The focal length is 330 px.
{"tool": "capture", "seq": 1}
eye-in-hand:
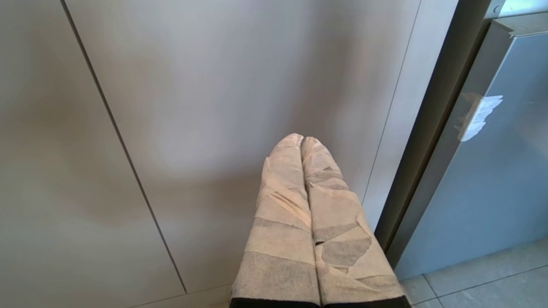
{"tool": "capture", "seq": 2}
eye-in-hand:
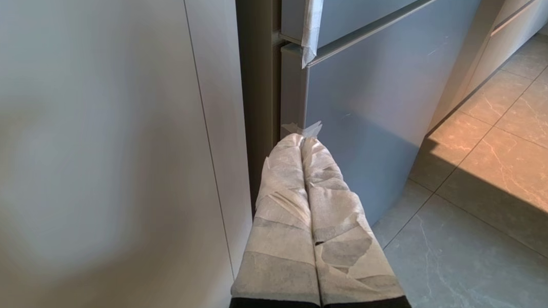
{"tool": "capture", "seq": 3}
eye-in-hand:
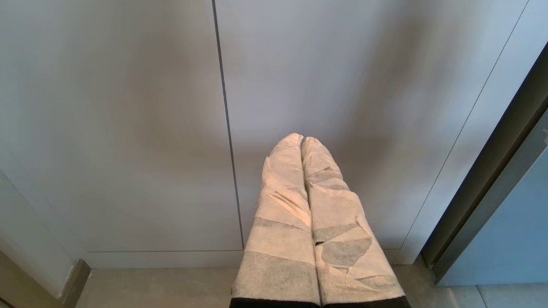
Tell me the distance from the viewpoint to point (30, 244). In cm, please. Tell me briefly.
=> It's roughly 76.6 centimetres from the lens.
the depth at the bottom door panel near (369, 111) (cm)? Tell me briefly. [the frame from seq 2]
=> Maybe 61.0 centimetres.
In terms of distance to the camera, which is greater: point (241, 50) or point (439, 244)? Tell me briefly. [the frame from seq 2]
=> I'd go with point (439, 244).
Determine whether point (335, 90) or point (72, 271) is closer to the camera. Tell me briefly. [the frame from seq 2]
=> Looks like point (72, 271).
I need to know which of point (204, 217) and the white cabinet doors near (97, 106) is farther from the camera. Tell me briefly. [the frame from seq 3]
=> It would be point (204, 217).
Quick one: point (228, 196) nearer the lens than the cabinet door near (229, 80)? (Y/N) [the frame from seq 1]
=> N.
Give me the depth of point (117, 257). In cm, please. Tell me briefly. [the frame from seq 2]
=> About 44.2 centimetres from the camera.
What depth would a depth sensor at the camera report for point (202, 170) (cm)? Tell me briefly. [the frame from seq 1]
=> Its depth is about 58.1 centimetres.
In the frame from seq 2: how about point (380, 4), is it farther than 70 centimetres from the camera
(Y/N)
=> N.
